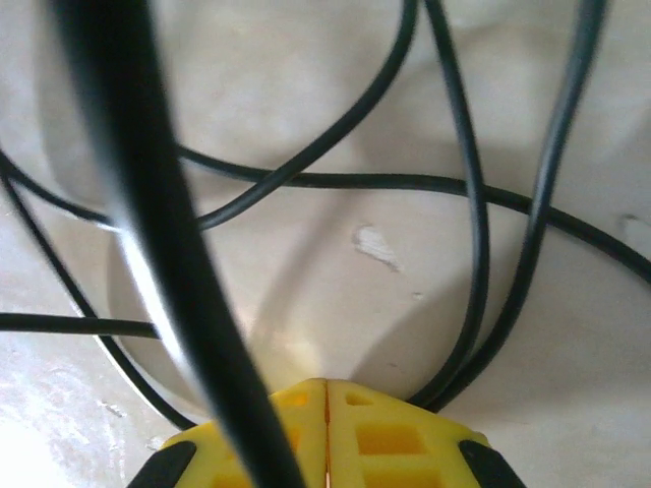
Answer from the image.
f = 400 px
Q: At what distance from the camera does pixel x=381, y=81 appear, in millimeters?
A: Estimated at 80 millimeters.
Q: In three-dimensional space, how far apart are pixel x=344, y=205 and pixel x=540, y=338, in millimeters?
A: Roughly 49 millimeters.
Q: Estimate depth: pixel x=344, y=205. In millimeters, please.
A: Maybe 87 millimeters.
